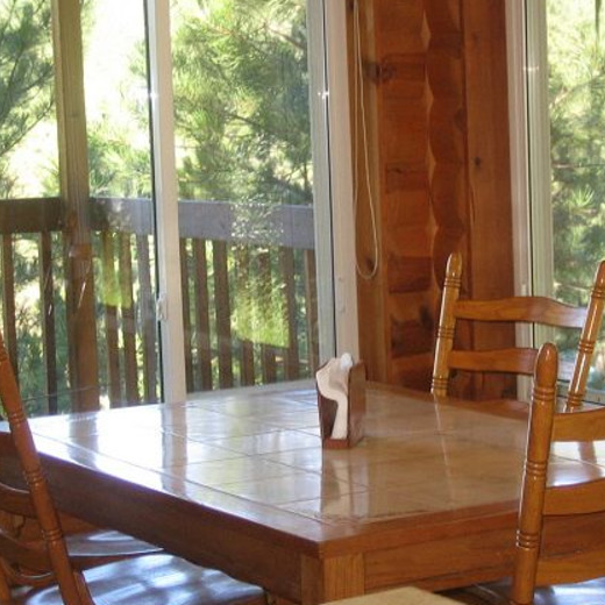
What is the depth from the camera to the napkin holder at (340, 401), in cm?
263.9
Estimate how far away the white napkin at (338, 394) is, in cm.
263.5
